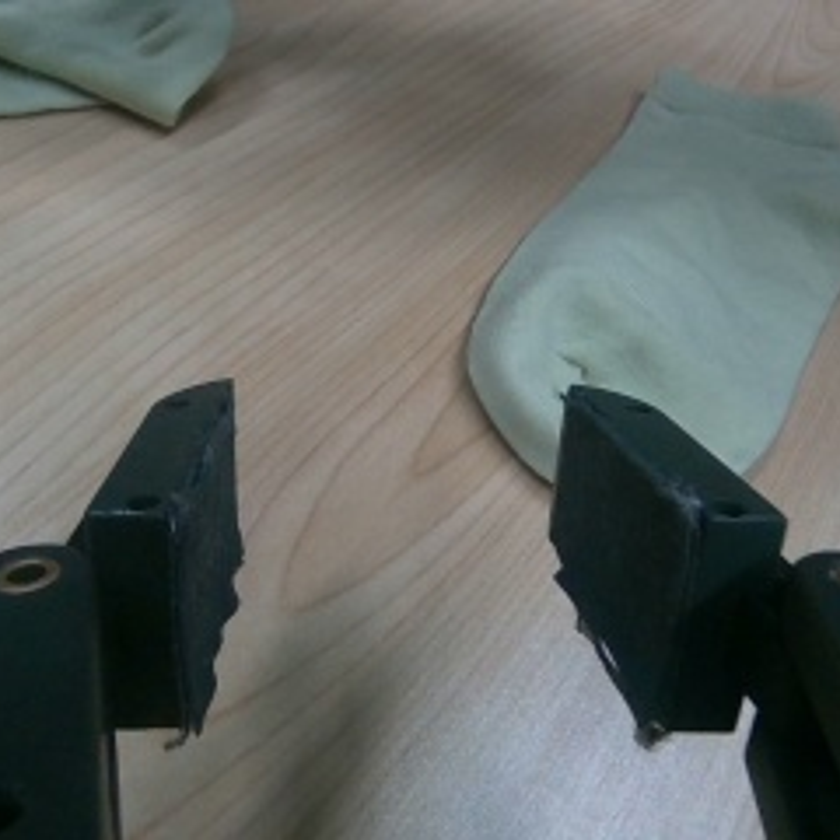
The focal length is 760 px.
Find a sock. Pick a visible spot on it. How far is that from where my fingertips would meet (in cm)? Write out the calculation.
Where the fingertips would meet: pixel (394, 471), depth ~ 11.4 cm
Sock: pixel (659, 295), depth ~ 18.1 cm
Ahead = object depth - fingertip depth = 18.1 - 11.4 = 6.7 cm
Right of the fingertips ~ 6.9 cm
Down from the fingertips ~ -3.7 cm
Total distance = sqrt(ahead**2 + right**2 + down**2) = sqrt(6.7**2 + 6.9**2 + (-3.7)**2) = 10.3 cm
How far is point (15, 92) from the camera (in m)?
0.197
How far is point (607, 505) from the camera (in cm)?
8.9
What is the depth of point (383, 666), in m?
0.129
